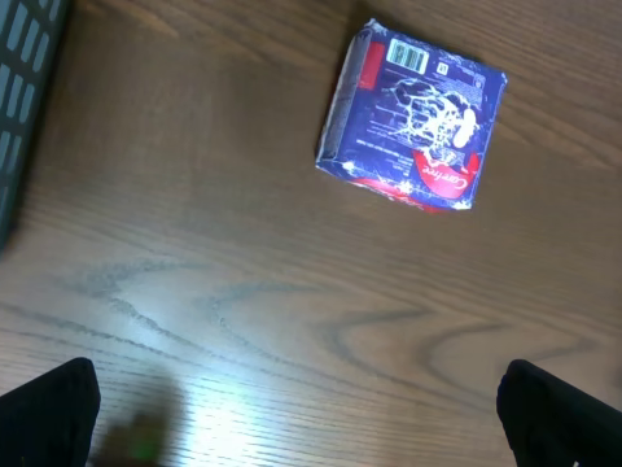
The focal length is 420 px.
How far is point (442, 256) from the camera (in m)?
0.41
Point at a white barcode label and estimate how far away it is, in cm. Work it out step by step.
Position in the image: (404, 56)
Endpoints: (389, 49), (427, 63)
Apparent span = sqrt((427 - 389)**2 + (63 - 49)**2) = 40 px
Physical span ~ 3.2 cm
Depth = focal length * physical span / apparent span = 420 * 3.2 / 40 = 33.6 cm
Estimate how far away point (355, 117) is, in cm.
32.4
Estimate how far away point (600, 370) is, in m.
0.45
